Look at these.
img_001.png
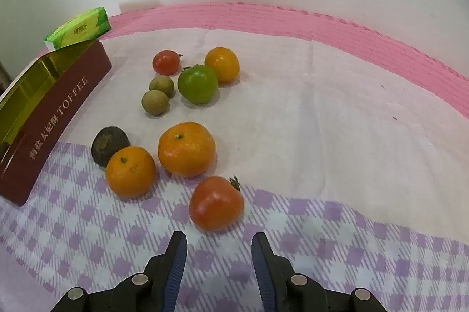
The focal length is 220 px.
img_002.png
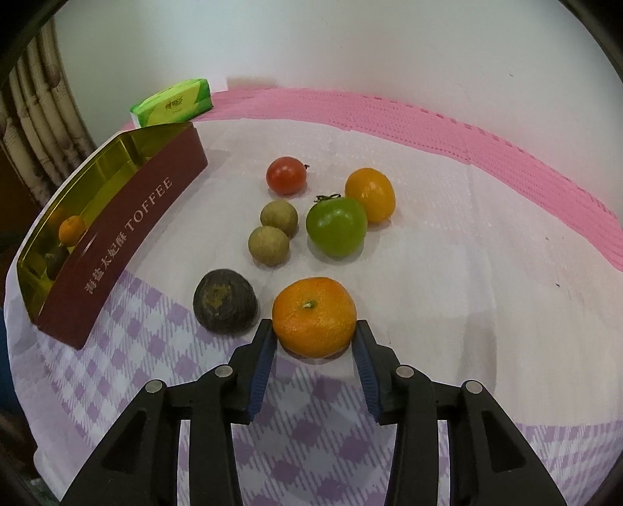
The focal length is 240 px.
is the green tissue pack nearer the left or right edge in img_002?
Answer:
left
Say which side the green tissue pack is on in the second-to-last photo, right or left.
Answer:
left
